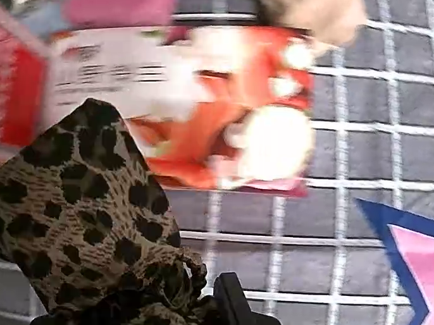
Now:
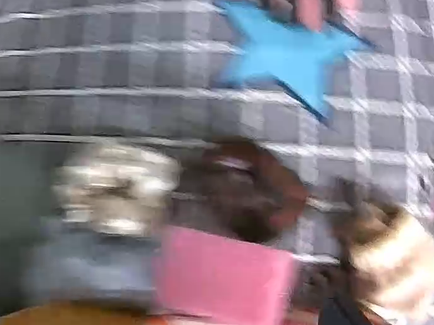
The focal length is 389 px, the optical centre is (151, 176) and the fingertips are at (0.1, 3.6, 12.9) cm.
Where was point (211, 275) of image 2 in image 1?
out of view
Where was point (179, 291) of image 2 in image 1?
[81, 2]
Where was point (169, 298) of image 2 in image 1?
[73, 10]
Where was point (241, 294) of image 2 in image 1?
out of view
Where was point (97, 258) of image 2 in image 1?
[27, 17]
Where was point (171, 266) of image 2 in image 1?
out of view
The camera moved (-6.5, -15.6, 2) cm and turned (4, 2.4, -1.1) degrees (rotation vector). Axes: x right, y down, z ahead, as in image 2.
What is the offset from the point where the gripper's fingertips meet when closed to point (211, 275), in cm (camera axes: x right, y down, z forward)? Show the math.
Match in image 1: out of view, so can't triangulate
Depth ≈ 19.5 cm
Right of the camera ≈ 3.1 cm
Down from the camera ≈ 5.1 cm
Offset = (right, down, depth) − fingertips = (3.1, 5.1, 19.5) − (0.1, 3.6, 12.9) = (3.0, 1.5, 6.6) cm
Between the fingers? no
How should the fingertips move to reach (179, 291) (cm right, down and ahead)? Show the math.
Match in image 1: (81, 2)
Lens distortion: too large to triangulate
Depth ≈ 20.0 cm
Right of the camera ≈ 1.5 cm
Down from the camera ≈ 6.1 cm
Offset = (right, down, depth) − fingertips = (1.5, 6.1, 20.0) − (0.1, 3.6, 12.9) = (1.4, 2.5, 7.1) cm
Between the fingers? no
